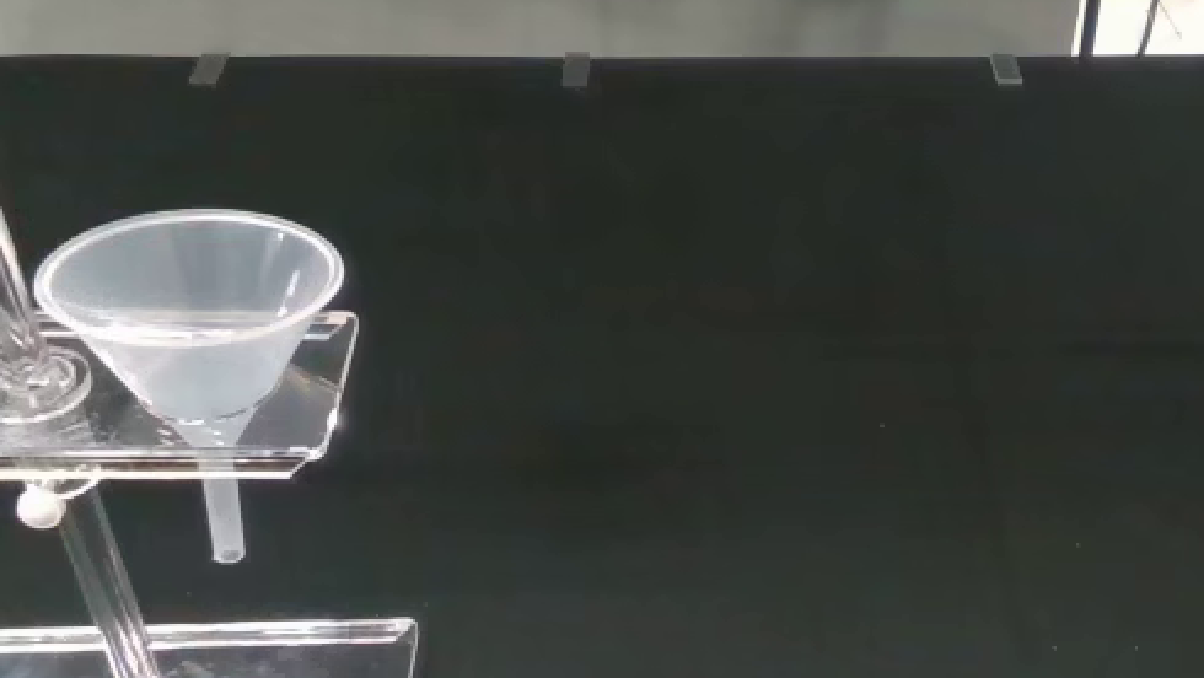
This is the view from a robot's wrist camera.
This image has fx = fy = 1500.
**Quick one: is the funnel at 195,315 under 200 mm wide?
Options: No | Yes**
Yes

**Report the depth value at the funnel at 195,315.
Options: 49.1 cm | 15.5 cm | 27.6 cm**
49.1 cm

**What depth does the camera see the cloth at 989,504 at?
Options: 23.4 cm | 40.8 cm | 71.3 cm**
71.3 cm

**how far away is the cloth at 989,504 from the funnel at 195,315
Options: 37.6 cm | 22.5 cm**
37.6 cm

